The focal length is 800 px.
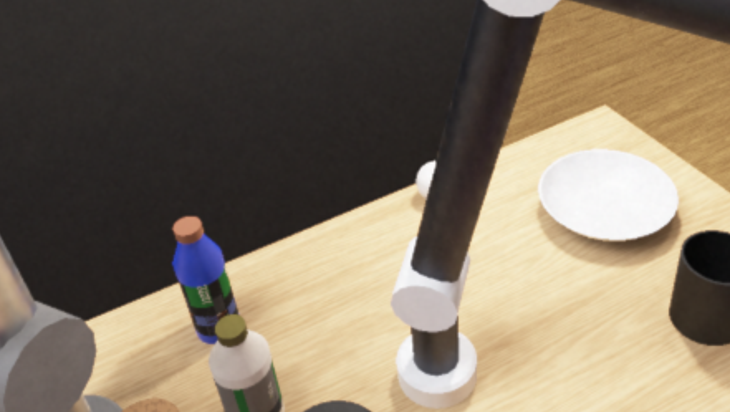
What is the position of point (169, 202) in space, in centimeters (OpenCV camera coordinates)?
(-33.7, -0.8, 139.7)

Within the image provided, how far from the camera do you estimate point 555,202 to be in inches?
42.29

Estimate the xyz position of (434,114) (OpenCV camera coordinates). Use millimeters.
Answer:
(138, -181, 1567)

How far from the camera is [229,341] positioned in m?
0.790

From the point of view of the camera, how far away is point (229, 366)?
80.3 centimetres

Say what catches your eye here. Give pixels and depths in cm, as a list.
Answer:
- mug (712,301): 85.4 cm
- bowl (608,194): 109.1 cm

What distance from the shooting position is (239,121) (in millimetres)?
1365

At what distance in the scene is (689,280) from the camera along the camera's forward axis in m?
0.861

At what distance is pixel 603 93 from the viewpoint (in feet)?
7.935

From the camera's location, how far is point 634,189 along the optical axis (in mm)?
1087

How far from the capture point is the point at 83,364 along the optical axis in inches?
29.79
